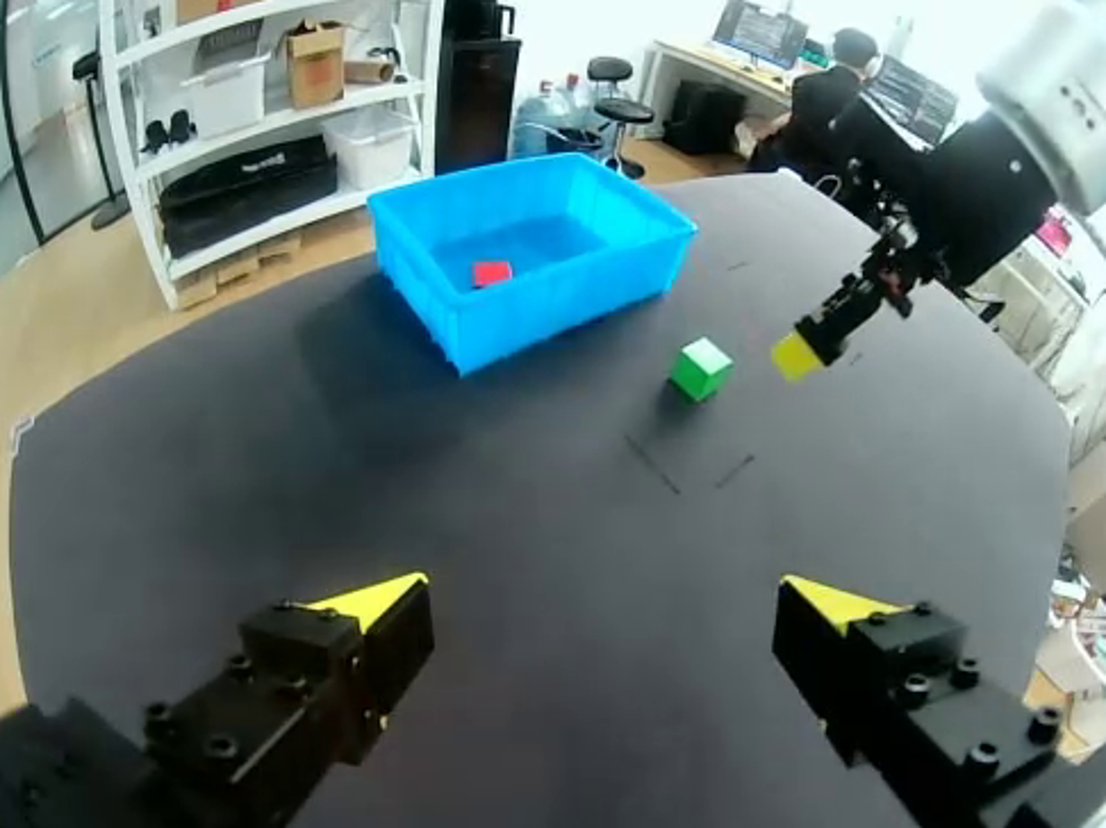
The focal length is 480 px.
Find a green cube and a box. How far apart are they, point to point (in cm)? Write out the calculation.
Green cube: pixel (702, 369), depth ~ 33.3 cm
Box: pixel (422, 285), depth ~ 30.4 cm
Gap across the image ~ 20.2 cm
Depth gap = 33.3 - 30.4 = 2.9 cm
Total distance = sqrt(gap across the image**2 + depth gap**2) = sqrt(20.2**2 + 2.9**2) = 20.4 cm
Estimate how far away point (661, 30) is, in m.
2.081
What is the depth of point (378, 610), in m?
0.085
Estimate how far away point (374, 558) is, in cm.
23.2
